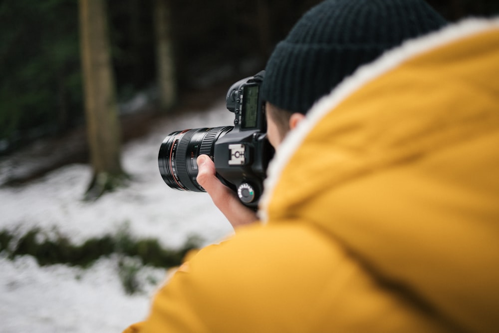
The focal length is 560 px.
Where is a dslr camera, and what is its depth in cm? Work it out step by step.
Position in the image: (224, 147)
Opposite edges: (172, 187), (264, 114)
Size in the image = √((264 − 172)² + (187 − 114)²) = 117 px
Actual size ≈ 12.9 cm
Distance from the camera = focal length × actual size ÷ size in the image = 560 × 12.9 ÷ 117 = 61.7 cm
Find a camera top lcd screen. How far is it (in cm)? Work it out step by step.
Position in the image: (250, 106)
Opposite edges: (249, 128), (252, 85)
Size in the image = √((252 − 249)² + (128 − 85)²) = 43 px
Actual size ≈ 4.6 cm
Distance from the camera = focal length × actual size ÷ size in the image = 560 × 4.6 ÷ 43 = 59.9 cm
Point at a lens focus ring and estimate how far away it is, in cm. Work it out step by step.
Position in the image: (183, 159)
Opposite edges: (183, 186), (185, 132)
Size in the image = √((185 − 183)² + (186 − 132)²) = 54 px
Actual size ≈ 7.0 cm
Distance from the camera = focal length × actual size ÷ size in the image = 560 × 7.0 ÷ 54 = 72.6 cm
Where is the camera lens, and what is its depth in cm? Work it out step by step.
Position in the image: (186, 156)
Opposite edges: (164, 181), (228, 126)
Size in the image = √((228 − 164)² + (181 − 126)²) = 84 px
Actual size ≈ 11.1 cm
Distance from the camera = focal length × actual size ÷ size in the image = 560 × 11.1 ÷ 84 = 74.0 cm
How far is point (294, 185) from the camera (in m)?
0.37
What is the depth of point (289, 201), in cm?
36.6
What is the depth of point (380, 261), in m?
0.35
